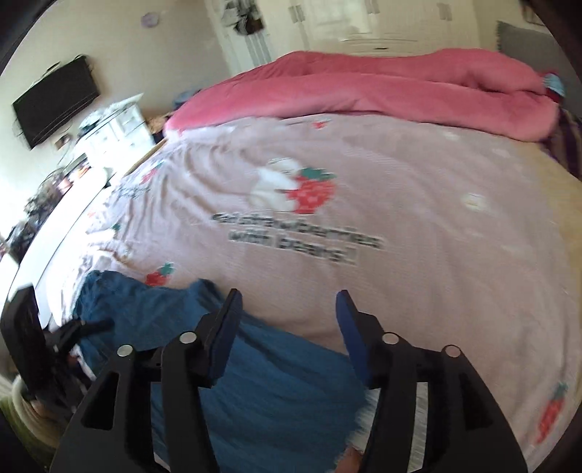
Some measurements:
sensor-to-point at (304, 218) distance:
0.300 metres.
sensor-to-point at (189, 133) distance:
0.702 metres.
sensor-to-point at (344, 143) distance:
0.392 metres.
